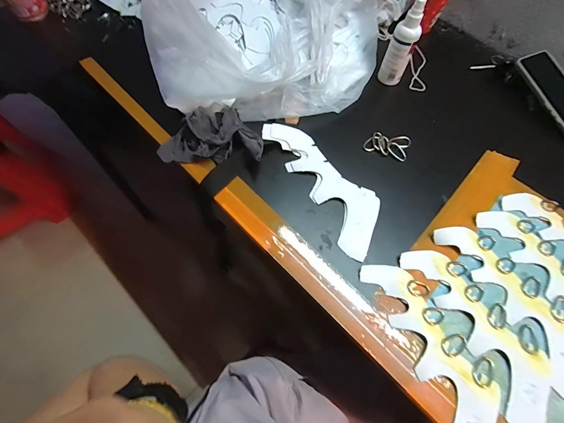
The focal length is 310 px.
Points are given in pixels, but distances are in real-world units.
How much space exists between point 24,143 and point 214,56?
99.8 cm

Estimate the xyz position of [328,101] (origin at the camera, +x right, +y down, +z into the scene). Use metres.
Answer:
(0.075, -0.178, 0.494)

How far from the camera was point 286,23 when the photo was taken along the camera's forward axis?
473mm

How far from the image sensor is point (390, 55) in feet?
1.605

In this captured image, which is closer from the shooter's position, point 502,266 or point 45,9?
point 502,266

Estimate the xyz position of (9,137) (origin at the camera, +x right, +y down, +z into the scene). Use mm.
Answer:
(-873, -238, 985)

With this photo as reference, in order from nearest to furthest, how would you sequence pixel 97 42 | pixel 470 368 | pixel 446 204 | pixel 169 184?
1. pixel 470 368
2. pixel 446 204
3. pixel 97 42
4. pixel 169 184

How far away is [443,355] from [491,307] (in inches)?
3.45

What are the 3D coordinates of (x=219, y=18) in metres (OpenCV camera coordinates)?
(-0.102, -0.314, 0.501)

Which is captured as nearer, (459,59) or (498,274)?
(498,274)

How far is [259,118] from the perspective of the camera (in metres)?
0.467

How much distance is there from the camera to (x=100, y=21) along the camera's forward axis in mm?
576

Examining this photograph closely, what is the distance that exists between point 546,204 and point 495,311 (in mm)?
190

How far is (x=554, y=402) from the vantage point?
324 millimetres

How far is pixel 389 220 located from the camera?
40.9cm

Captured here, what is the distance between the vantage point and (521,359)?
33.8cm

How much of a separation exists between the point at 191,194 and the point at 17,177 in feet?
1.982

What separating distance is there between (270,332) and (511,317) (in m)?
0.695

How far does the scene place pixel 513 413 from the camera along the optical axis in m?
0.318

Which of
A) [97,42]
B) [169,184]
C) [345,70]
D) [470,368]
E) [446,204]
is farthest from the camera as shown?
[169,184]

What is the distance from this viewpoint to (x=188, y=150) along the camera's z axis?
43.7 cm

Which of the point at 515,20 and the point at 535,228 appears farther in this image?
the point at 515,20

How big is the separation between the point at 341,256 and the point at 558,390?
0.265 metres
